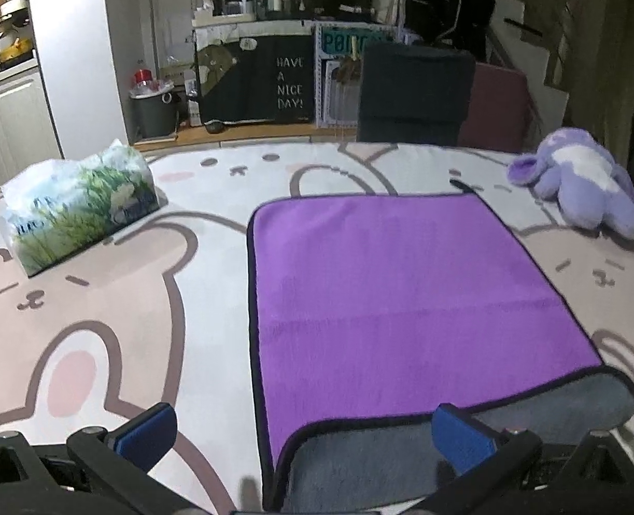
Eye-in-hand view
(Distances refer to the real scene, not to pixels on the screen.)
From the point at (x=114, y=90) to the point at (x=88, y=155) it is 42.9 cm.
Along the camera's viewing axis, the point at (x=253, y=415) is 23.3 cm out.
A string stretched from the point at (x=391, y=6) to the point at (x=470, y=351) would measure 205.6 cm.
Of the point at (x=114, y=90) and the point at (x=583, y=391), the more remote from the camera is the point at (x=114, y=90).
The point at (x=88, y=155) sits 189.7 cm from the camera.
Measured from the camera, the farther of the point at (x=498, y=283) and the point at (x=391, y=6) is the point at (x=391, y=6).
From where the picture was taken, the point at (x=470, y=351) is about 27.6 cm away.
